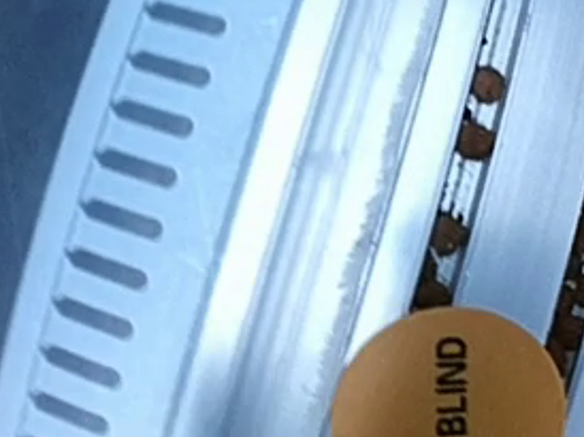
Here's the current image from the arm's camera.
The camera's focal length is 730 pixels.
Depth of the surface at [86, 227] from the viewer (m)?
0.150 m
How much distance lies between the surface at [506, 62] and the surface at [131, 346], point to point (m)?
0.100 m
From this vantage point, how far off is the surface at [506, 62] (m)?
0.148 m
